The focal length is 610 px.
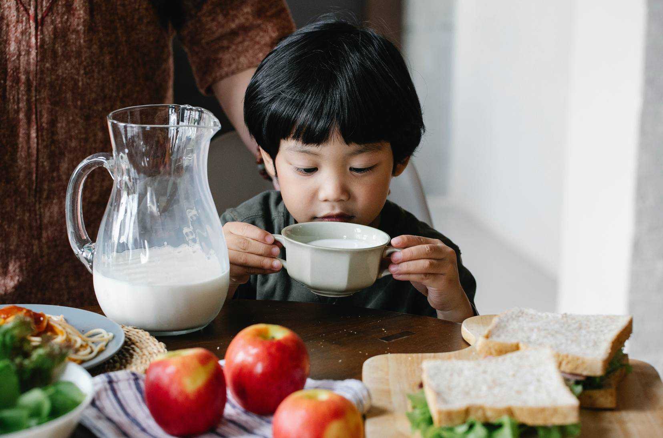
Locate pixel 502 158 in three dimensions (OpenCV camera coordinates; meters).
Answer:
(1.24, -0.44, 4.43)

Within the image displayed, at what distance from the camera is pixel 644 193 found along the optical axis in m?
2.31

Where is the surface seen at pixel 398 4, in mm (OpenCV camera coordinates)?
(413, -1330, 3783)

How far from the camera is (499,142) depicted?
4469 millimetres

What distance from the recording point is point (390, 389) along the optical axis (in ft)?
2.46

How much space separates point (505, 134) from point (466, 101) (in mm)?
711

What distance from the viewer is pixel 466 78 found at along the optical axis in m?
5.00

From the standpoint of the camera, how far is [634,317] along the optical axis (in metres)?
2.36

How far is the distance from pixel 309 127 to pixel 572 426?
72 cm

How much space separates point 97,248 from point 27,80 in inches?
22.7

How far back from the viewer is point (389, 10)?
3701 mm

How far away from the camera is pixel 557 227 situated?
3.78 m

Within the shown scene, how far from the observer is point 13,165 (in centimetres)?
129

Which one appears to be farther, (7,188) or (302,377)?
(7,188)

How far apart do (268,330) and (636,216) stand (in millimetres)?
2035

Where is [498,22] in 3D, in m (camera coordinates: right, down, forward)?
(1.23, -1.44, 4.49)

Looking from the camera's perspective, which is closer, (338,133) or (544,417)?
(544,417)

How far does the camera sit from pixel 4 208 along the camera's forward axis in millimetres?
1286

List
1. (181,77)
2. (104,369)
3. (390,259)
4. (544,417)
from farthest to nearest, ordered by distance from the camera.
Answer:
(181,77)
(390,259)
(104,369)
(544,417)

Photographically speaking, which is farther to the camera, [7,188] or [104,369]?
[7,188]

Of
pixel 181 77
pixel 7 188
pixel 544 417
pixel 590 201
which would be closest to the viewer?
pixel 544 417

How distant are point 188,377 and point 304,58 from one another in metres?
0.79

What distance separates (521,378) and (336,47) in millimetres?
794
